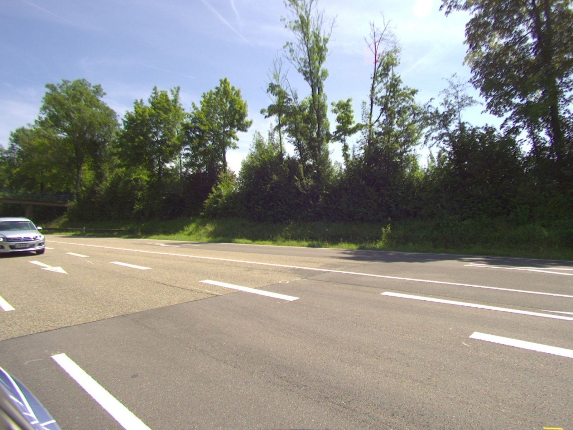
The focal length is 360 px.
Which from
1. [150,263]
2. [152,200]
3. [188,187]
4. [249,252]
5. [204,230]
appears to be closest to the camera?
[150,263]

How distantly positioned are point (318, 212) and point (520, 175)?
39.4 ft

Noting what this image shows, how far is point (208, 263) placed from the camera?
12075 mm

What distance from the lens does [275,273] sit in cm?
957

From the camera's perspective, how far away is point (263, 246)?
21.4m

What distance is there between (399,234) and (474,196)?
428 centimetres

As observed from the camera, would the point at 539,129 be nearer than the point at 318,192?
Yes

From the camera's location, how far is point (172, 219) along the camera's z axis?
124ft

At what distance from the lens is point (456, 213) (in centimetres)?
1884

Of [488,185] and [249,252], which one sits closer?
[249,252]

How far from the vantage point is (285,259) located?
1260cm

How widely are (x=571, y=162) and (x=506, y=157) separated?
296 centimetres

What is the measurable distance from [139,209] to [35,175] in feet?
98.8

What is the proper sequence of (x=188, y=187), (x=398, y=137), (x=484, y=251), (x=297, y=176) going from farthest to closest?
(x=188, y=187) → (x=297, y=176) → (x=398, y=137) → (x=484, y=251)

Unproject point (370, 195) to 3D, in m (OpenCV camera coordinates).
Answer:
(5.14, -1.18, 21.57)

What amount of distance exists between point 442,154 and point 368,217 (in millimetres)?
6194

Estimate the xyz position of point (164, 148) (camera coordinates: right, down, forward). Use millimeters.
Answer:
(-12303, -6537, 36626)

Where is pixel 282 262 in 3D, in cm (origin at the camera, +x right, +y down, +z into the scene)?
(-12, 153, 1183)

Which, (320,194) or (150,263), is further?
(320,194)

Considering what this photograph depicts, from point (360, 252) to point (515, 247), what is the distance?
6.70 metres

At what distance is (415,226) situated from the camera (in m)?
19.0

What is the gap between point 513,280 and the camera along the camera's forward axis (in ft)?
24.8

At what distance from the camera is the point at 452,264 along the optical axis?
10.6 meters
